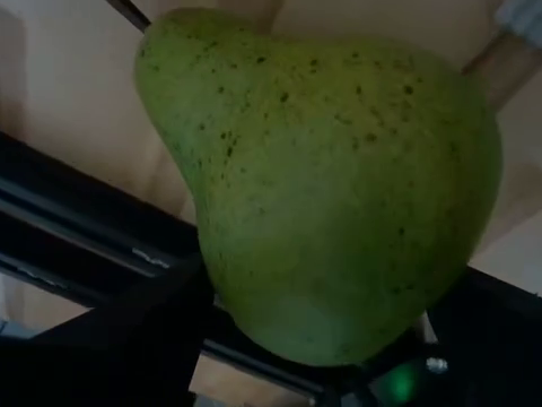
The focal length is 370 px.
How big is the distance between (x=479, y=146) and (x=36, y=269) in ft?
0.681

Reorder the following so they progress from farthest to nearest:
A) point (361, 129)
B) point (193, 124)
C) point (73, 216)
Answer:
point (73, 216) > point (193, 124) > point (361, 129)

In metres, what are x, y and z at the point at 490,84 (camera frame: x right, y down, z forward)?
(0.065, -0.035, 0.105)

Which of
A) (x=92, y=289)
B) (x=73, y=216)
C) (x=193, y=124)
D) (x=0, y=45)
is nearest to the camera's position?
(x=193, y=124)

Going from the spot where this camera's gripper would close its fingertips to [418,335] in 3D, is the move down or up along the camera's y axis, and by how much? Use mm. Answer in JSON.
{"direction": "down", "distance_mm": 45}

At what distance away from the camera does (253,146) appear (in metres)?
0.072

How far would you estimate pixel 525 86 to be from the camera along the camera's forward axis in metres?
0.103

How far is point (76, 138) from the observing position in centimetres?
15.3

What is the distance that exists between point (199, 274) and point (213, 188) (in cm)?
2.5

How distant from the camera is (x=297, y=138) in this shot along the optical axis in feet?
0.219

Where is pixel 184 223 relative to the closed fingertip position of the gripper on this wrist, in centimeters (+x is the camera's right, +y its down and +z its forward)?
(-5.6, -1.1, 6.3)

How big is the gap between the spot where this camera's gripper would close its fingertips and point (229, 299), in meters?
0.038

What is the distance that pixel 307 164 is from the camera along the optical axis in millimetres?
66

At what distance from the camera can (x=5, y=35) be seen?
0.427 ft

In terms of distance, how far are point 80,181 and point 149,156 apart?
3.7 centimetres

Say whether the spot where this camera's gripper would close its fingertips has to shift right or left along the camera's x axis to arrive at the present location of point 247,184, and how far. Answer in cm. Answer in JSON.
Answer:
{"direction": "left", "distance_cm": 2.1}

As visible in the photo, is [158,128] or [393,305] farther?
[158,128]

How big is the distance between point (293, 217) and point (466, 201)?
1.25 inches

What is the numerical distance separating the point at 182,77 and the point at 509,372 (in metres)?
0.096

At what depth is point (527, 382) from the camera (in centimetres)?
6.3

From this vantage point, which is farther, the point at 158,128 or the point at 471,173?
the point at 158,128

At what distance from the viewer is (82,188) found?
162mm

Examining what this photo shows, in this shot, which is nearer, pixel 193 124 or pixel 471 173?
pixel 471 173

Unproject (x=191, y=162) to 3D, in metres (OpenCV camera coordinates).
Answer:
(-0.018, -0.010, 0.087)

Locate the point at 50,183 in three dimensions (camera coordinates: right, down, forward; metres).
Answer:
(-0.094, -0.008, 0.160)

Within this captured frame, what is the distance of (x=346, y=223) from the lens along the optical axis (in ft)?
0.215

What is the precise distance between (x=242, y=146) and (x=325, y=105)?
0.019 m
